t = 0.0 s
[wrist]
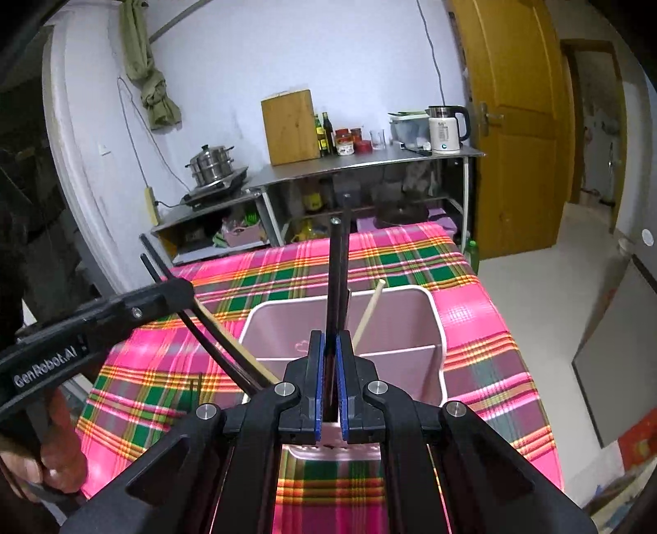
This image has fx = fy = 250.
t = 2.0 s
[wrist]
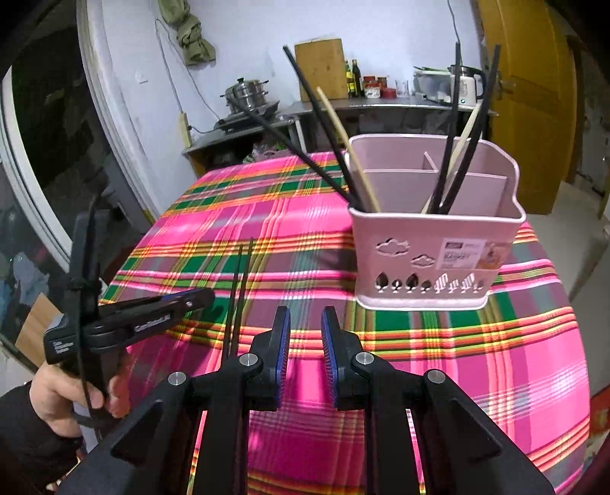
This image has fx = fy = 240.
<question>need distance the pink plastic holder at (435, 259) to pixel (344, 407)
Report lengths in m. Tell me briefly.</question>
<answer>About 0.143 meters.</answer>
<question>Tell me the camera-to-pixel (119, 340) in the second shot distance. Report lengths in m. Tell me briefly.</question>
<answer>About 0.113 meters from the camera.</answer>
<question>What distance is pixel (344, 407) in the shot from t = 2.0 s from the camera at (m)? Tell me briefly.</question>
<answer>Close to 0.067 meters.</answer>
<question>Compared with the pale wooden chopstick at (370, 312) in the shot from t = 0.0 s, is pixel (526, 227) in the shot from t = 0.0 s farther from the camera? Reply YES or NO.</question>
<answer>YES</answer>
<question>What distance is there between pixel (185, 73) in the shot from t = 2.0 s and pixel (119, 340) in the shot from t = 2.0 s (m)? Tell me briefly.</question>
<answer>About 1.754 meters, straight-line.</answer>
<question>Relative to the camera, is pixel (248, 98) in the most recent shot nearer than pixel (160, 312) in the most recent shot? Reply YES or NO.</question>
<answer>NO</answer>
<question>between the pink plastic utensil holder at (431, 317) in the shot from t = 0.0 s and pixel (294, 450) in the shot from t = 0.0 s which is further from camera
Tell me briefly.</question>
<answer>Pixel (294, 450) in the shot from t = 0.0 s is more distant.</answer>
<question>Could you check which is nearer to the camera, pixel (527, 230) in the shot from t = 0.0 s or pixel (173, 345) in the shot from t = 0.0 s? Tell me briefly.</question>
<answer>Pixel (173, 345) in the shot from t = 0.0 s, I think.</answer>
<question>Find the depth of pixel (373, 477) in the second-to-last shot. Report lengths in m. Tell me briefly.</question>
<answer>Estimated at 0.186 meters.</answer>
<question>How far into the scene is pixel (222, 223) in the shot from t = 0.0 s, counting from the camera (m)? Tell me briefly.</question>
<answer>It's 1.381 meters away.</answer>
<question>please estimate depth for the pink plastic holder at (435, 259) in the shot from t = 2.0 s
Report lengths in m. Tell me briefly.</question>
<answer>Maybe 0.167 meters.</answer>
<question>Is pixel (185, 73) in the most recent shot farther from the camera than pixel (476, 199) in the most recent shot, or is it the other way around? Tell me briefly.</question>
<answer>Pixel (185, 73) in the most recent shot is further.</answer>
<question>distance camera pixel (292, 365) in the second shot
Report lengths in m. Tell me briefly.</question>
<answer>The depth is 0.200 meters.</answer>
